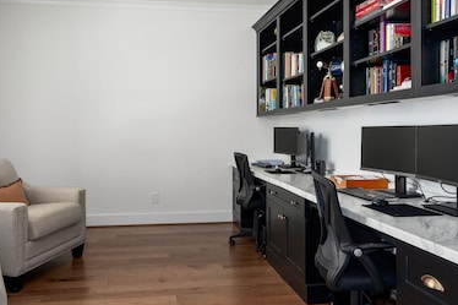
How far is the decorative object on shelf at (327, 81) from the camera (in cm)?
331.8
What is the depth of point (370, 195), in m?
2.643
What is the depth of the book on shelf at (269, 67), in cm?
472.3
